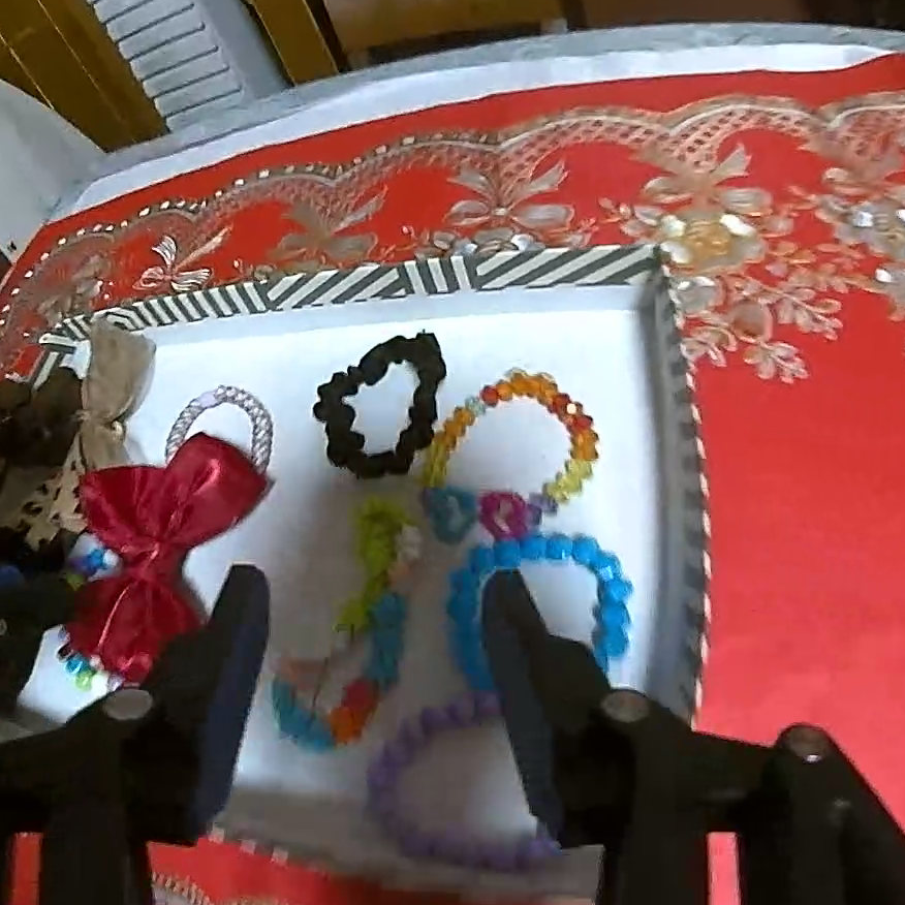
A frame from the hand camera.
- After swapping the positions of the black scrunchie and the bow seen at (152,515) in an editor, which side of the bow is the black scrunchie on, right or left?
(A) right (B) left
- (B)
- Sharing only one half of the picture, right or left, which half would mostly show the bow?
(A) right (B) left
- (B)
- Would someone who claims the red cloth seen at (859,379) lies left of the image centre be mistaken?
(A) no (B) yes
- (B)
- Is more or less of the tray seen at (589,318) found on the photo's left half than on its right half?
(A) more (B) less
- (B)
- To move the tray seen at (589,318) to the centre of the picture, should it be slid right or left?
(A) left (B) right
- (A)
